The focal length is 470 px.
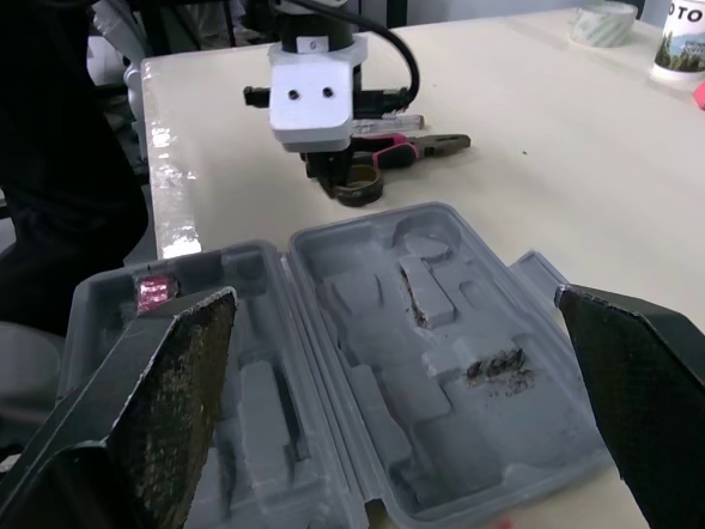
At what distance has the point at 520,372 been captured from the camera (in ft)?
0.808

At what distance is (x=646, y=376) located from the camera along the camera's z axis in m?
0.071

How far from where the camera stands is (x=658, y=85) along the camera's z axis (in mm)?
559

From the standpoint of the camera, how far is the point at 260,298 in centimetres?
29.2

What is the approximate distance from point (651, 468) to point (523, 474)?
5.61 inches

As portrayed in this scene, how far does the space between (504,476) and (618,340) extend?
14.2 centimetres

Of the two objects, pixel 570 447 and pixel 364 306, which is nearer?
pixel 570 447

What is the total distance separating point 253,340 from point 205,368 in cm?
18.8

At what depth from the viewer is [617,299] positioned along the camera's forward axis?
84 millimetres

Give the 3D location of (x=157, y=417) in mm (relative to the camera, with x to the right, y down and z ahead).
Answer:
(-27, 21, 63)

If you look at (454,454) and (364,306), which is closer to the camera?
(454,454)

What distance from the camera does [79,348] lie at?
233mm

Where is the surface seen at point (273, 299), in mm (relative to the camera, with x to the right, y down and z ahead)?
(-48, 21, 282)

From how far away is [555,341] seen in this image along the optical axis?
252 millimetres

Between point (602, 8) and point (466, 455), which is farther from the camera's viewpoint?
point (602, 8)

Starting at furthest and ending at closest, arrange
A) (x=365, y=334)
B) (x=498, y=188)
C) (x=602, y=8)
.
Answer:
(x=602, y=8), (x=498, y=188), (x=365, y=334)

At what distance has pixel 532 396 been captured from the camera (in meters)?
0.234

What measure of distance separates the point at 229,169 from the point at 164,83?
298 millimetres

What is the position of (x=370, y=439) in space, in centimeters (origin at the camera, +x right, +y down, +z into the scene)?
(0.8, 7.7, 20.5)

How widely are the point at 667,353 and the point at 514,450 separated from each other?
6.43 inches

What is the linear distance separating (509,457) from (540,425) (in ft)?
0.084

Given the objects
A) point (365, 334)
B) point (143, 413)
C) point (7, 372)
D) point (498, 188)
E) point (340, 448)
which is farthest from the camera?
point (498, 188)

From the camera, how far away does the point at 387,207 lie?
37.3 centimetres
